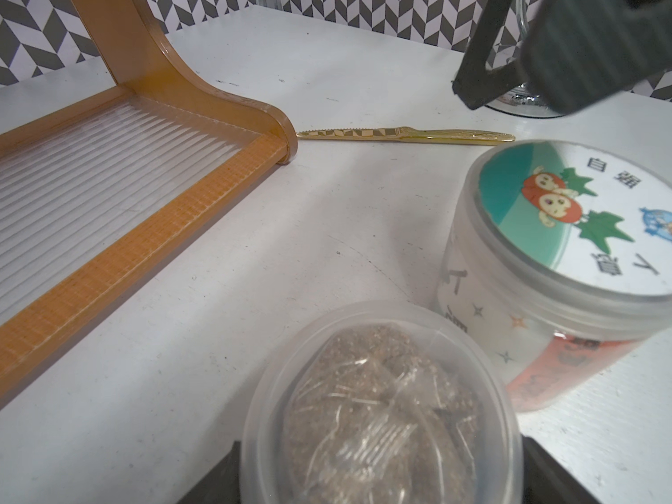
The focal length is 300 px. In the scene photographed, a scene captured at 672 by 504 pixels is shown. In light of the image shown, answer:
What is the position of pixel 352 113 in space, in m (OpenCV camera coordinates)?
(0.020, -0.138, 0.329)

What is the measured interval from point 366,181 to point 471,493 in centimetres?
21.7

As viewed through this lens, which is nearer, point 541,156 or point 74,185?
point 541,156

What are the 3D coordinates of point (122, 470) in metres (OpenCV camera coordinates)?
(-0.091, 0.088, 0.131)

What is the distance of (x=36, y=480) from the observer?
5.20 inches

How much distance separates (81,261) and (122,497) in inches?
5.55

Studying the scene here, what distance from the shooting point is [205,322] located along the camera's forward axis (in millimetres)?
175

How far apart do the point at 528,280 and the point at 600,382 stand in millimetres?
111

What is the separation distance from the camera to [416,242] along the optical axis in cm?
20.7

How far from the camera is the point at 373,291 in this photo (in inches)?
7.20

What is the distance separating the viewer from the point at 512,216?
9.9 cm

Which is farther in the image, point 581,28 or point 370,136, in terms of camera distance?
point 370,136

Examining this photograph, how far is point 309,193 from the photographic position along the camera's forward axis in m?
0.25

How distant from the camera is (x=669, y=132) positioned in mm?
296

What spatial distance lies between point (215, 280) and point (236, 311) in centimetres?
2.7

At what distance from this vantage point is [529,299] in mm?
89

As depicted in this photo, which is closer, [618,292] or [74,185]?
[618,292]

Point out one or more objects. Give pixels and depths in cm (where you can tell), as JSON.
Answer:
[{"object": "gold knife", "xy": [404, 135], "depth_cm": 29.1}, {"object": "seed container", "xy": [380, 419]}]
